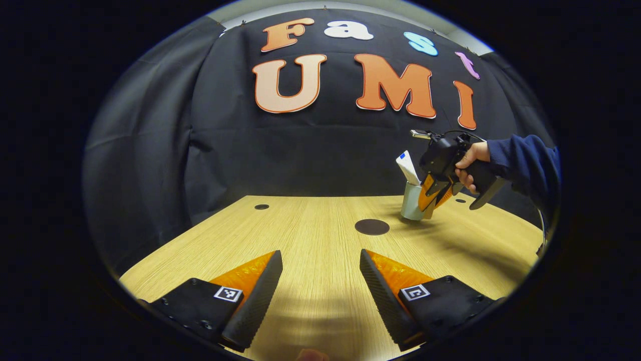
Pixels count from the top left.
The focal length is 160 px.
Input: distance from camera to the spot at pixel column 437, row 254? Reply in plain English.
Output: 28.0 centimetres or so.
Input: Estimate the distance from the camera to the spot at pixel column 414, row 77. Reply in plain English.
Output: 49.1 centimetres.
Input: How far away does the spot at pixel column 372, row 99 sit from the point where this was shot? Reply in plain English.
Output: 56.1 centimetres.
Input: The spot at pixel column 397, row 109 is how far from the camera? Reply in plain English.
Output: It's roughly 57.3 centimetres from the lens.
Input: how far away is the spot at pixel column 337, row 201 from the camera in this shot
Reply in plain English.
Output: Estimated at 69.4 centimetres.
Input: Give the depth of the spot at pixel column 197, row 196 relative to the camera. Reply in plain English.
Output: The camera is 54.9 centimetres from the spot at pixel column 197, row 196.
